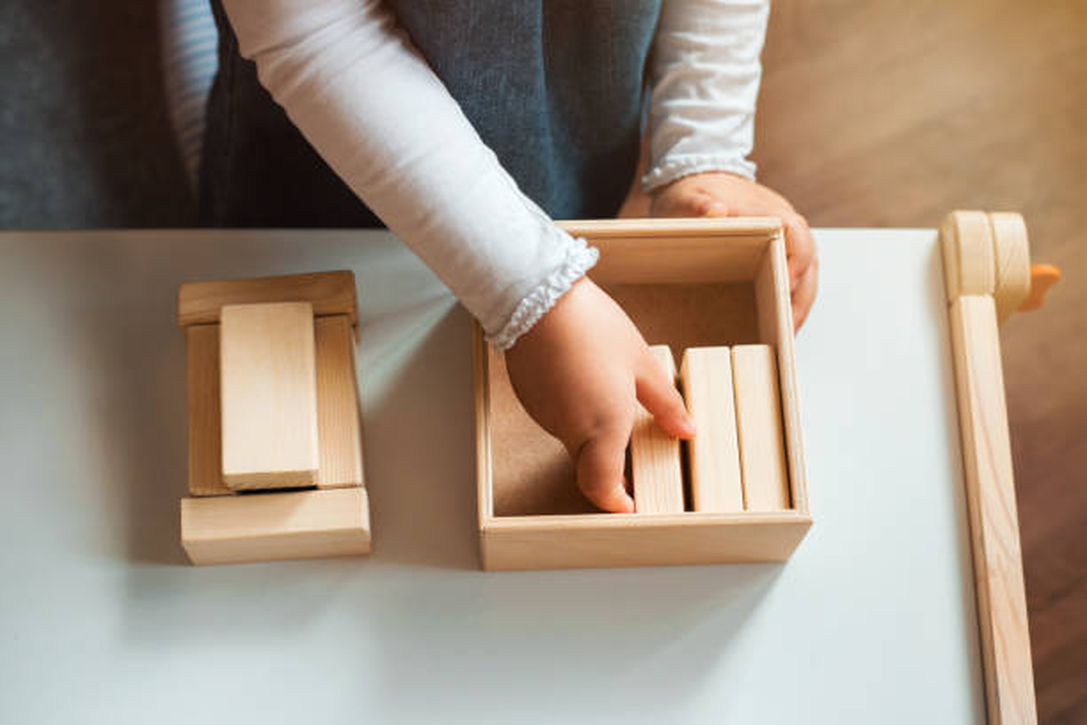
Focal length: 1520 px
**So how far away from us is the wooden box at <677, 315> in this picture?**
Roughly 0.771 m

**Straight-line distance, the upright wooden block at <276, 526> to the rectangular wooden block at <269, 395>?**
Roughly 0.060 m

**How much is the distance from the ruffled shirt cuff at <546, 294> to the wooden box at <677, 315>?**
Roughly 0.122 m

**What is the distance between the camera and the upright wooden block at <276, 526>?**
Roughly 0.692 m

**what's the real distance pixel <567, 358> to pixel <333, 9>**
Roughly 0.182 m

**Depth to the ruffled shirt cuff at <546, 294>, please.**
Roughly 0.670 m

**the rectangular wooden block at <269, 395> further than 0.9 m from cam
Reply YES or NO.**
NO

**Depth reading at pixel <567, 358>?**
Roughly 0.681 m

